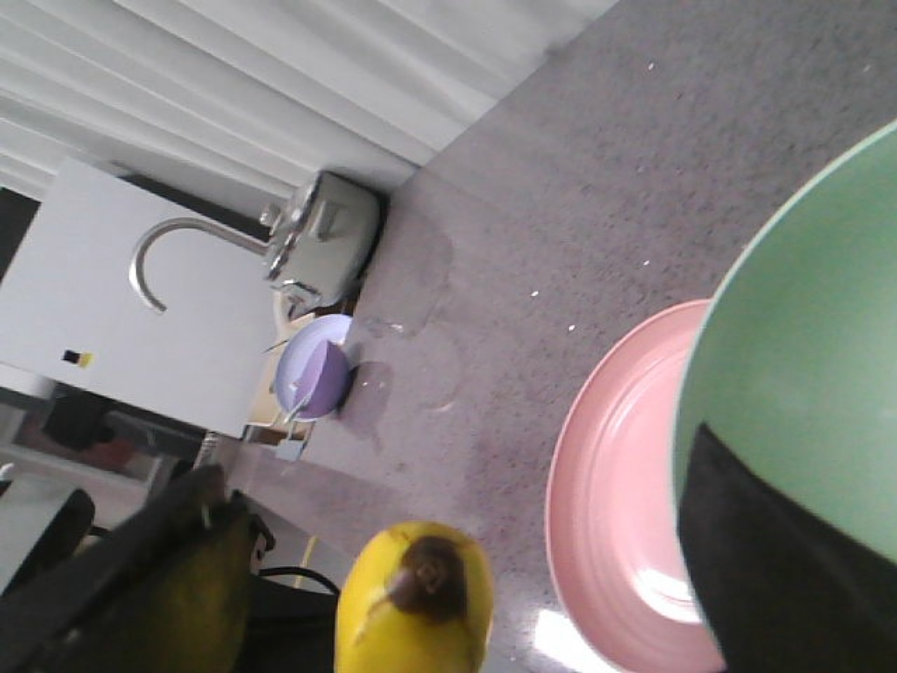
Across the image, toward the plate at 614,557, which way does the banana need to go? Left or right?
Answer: right
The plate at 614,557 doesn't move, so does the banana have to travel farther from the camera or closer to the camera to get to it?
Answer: farther
